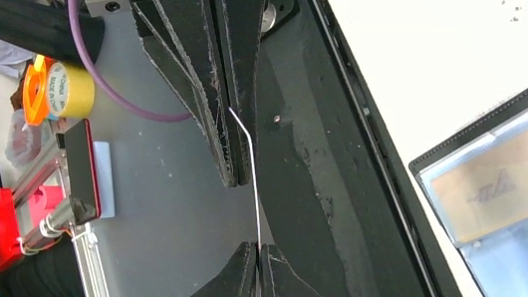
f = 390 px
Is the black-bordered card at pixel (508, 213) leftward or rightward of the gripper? right
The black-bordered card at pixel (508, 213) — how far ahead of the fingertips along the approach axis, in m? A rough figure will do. 0.09 m
